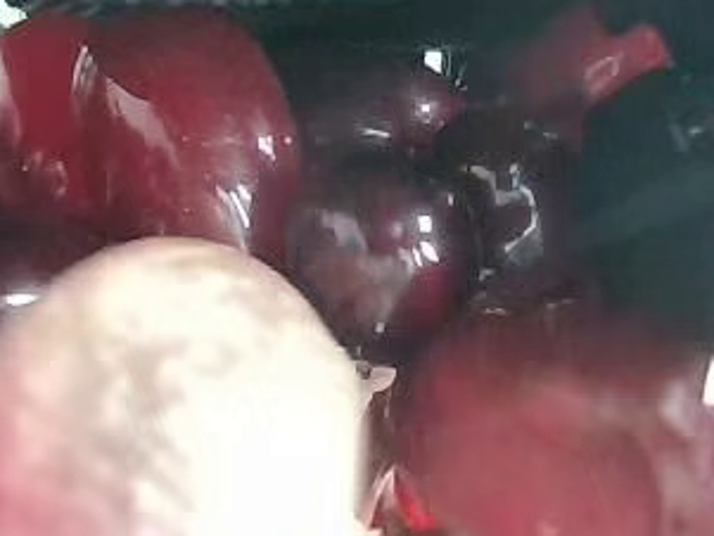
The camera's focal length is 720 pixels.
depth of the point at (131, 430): 53 mm
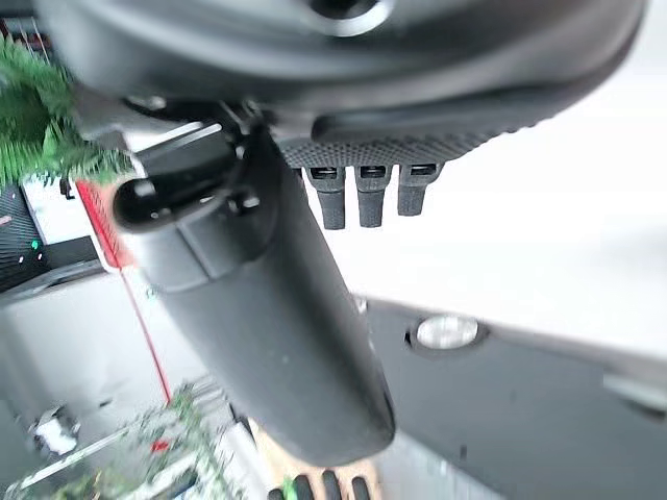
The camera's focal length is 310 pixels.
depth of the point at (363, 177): 145 mm
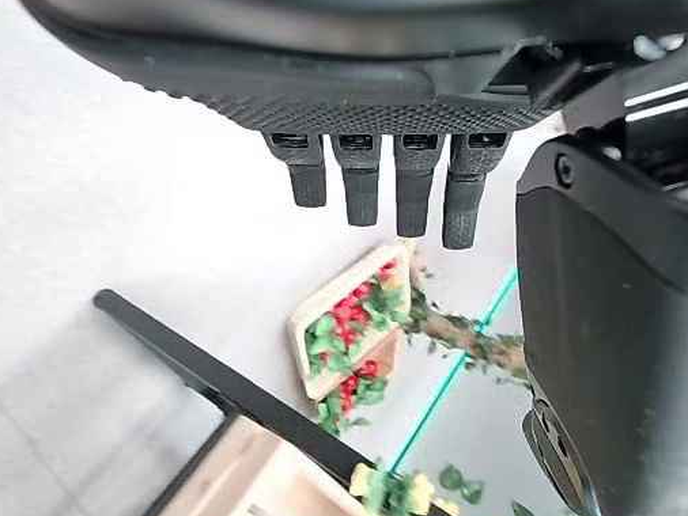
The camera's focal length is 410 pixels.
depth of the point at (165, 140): 676 mm
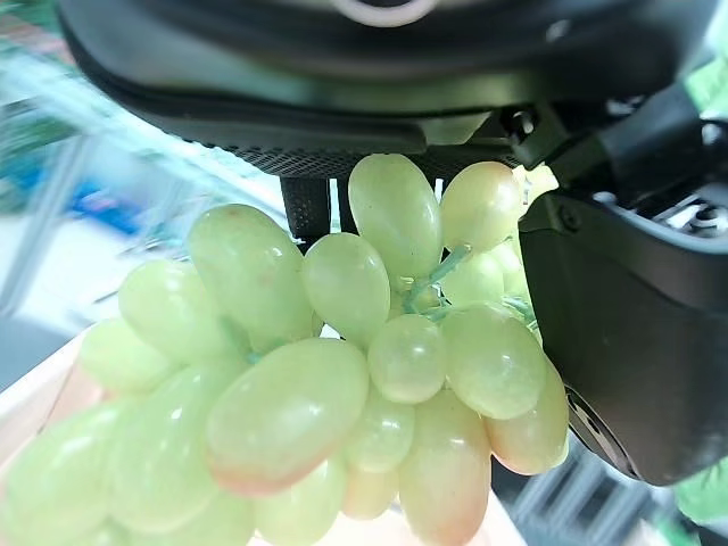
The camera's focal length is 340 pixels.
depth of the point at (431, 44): 61 mm
